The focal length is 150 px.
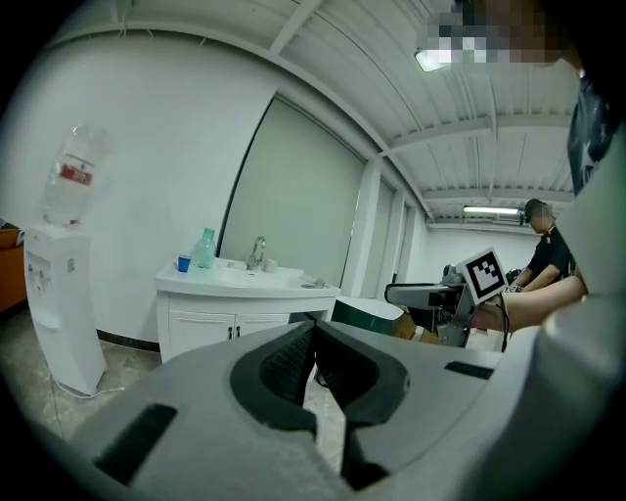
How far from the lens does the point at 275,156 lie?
49.31 inches

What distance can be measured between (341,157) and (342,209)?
738mm

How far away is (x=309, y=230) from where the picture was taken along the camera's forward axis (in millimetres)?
1575

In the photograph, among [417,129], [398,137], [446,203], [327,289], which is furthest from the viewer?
[446,203]

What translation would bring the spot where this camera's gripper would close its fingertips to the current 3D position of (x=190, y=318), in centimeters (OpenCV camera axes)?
(-52.3, 23.5, 36.8)

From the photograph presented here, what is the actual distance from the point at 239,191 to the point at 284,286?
88.0 cm

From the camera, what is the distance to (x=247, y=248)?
3.940 feet

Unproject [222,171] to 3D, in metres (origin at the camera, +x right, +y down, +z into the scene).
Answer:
(-0.648, -0.557, 0.884)

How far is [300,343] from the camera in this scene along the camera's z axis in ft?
0.271

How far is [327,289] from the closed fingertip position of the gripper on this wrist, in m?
0.856

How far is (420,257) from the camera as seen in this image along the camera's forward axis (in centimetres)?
369.2

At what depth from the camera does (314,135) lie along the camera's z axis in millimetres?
1488

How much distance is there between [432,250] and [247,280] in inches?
197.60

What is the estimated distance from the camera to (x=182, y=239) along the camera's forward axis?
785 mm

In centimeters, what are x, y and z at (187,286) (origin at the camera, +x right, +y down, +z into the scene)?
(-47.6, 13.8, 44.9)

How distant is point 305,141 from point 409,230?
3.077m

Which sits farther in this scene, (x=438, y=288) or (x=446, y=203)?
(x=446, y=203)

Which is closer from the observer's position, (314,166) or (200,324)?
(200,324)

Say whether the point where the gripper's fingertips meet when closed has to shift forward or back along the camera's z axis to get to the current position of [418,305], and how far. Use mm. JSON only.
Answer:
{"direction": "forward", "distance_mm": 67}

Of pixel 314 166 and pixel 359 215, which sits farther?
pixel 359 215

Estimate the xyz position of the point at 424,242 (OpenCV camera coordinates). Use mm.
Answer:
(3319, -227, 3832)

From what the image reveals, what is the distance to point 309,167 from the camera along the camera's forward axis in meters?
1.499

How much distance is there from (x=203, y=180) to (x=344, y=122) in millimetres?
1789

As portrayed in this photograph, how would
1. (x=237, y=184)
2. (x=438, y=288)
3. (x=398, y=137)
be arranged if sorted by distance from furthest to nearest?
(x=398, y=137) → (x=237, y=184) → (x=438, y=288)

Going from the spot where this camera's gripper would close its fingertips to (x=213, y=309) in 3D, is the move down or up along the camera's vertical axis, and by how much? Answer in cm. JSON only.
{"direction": "down", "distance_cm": 20.6}

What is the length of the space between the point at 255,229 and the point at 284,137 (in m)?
0.992

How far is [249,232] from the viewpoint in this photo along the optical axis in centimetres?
119.8
